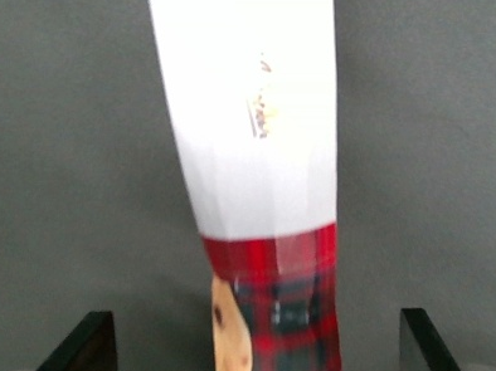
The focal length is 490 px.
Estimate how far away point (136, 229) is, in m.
0.204
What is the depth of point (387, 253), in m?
0.207
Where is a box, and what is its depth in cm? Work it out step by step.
Location: (248, 98)
Edge pixels: (178, 152), (335, 142)
Span in the image = sqrt((335 - 178)**2 + (152 - 142)**2) = 157 px
Physical span ~ 3.4 cm
Distance from the camera = focal length * physical span / span in the image = 490 * 3.4 / 157 = 10.6 cm
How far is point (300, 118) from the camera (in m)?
0.101
